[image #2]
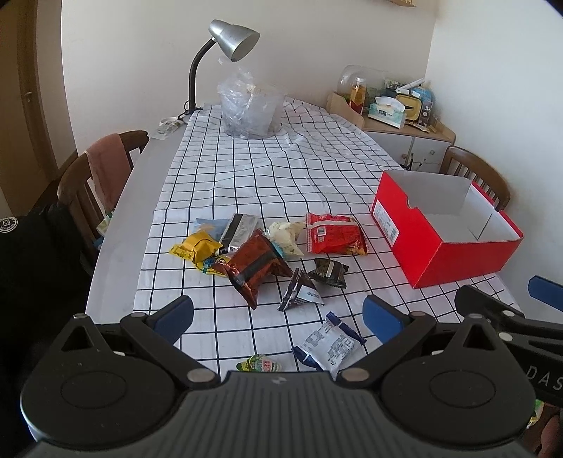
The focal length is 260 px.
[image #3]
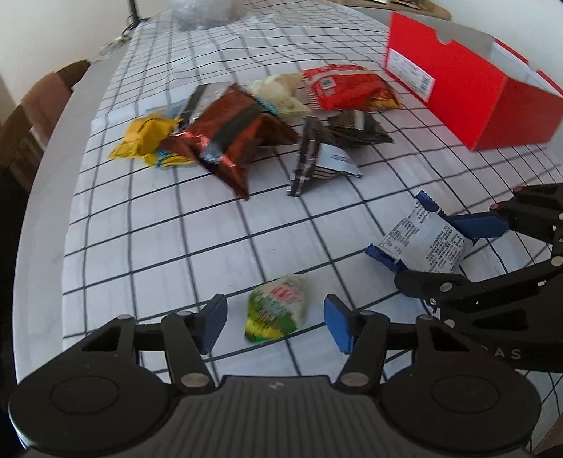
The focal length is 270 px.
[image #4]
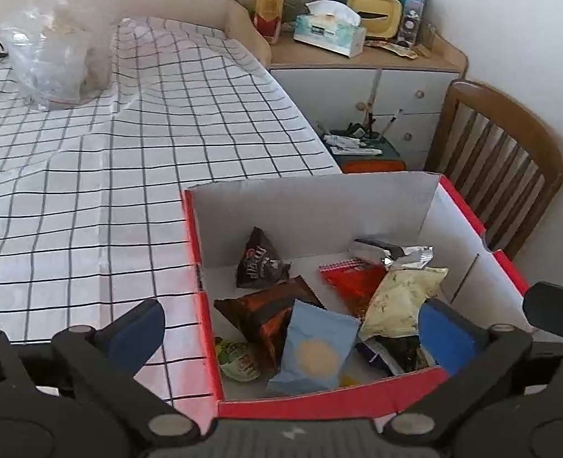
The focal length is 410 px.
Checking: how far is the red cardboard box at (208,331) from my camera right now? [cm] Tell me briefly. It's roughly 26.8 cm from the lens.
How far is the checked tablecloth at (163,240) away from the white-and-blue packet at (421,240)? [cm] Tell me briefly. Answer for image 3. Approximately 19.2 cm.
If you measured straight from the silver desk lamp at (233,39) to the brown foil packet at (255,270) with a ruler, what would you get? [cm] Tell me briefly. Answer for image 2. roughly 76.1 cm
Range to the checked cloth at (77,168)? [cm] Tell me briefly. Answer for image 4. The depth is 53.0 cm.
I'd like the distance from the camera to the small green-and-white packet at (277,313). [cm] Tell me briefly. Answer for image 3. It's 15.1 cm away.
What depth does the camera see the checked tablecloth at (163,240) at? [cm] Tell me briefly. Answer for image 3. Maybe 19.9 cm.
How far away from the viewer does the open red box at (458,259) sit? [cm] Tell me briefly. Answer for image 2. Maybe 35.6 cm.
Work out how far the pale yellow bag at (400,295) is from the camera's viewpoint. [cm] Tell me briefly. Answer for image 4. 34.3 cm.
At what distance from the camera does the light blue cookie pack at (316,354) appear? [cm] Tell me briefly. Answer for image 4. Its depth is about 32.4 cm.
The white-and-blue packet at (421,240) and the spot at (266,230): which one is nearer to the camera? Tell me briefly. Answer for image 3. The white-and-blue packet at (421,240), it seems.
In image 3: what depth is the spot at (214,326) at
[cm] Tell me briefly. Roughly 11.3 cm from the viewpoint.
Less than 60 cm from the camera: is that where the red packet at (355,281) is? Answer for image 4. Yes.
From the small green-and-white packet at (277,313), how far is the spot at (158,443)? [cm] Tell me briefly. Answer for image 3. I'd say 11.7 cm.
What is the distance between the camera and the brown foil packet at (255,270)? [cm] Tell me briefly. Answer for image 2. About 34.7 cm from the camera.
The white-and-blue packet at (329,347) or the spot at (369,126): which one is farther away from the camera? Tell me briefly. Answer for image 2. The spot at (369,126), by depth.
